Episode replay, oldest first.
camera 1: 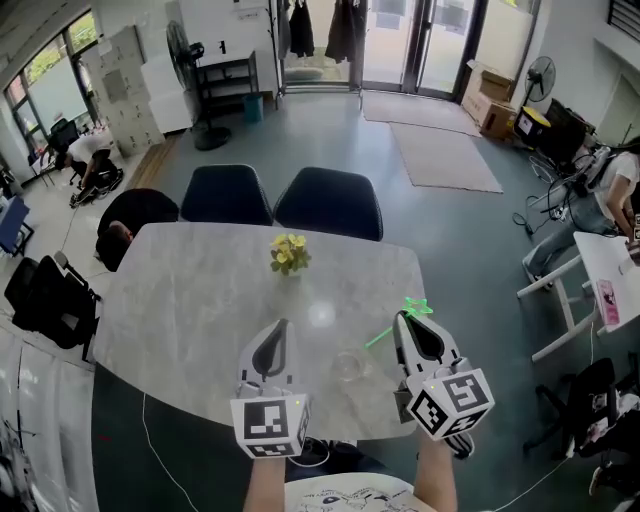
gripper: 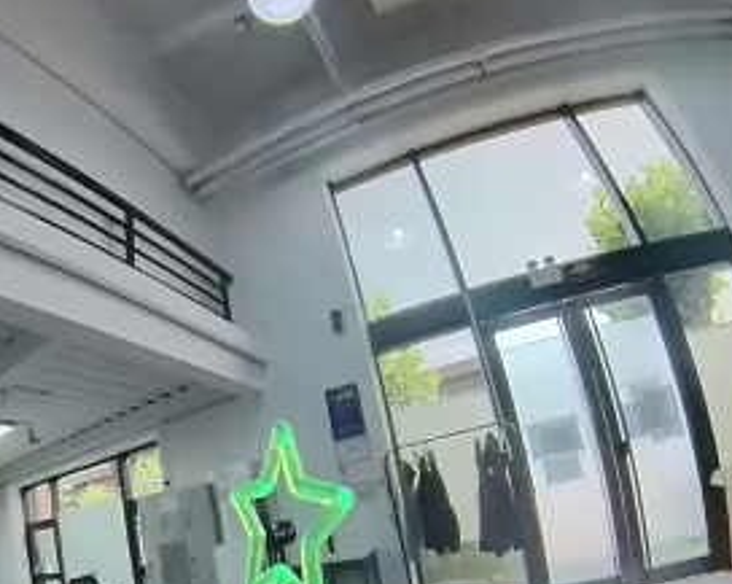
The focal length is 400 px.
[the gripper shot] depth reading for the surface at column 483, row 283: 12.2 feet
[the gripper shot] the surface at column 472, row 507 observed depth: 9.1 feet
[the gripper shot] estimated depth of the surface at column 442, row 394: 11.1 feet
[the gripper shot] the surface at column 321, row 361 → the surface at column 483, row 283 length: 5.1 feet
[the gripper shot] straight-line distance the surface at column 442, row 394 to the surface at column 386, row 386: 1.6 feet
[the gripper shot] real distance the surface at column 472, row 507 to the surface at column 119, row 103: 14.9 feet
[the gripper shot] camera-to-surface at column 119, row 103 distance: 11.2 feet
